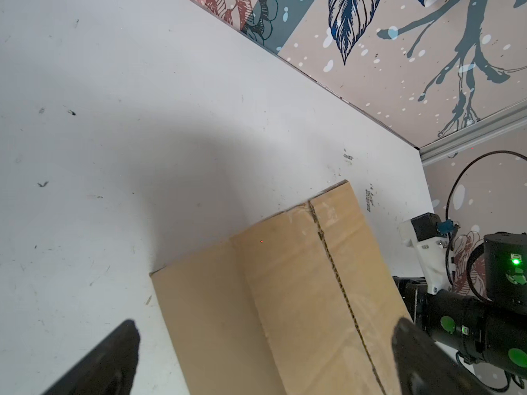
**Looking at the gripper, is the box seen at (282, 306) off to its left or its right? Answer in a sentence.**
The box seen at (282, 306) lies to the gripper's right.

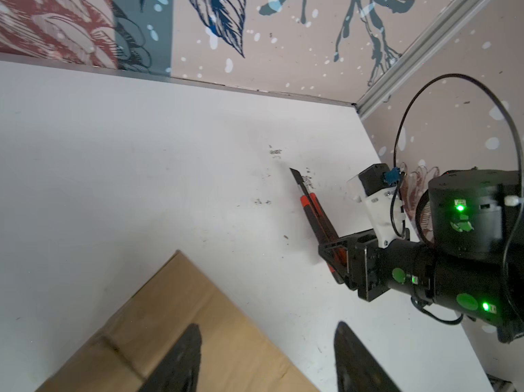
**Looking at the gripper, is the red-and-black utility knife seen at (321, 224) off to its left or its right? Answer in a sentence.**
The red-and-black utility knife seen at (321, 224) lies to the gripper's right.

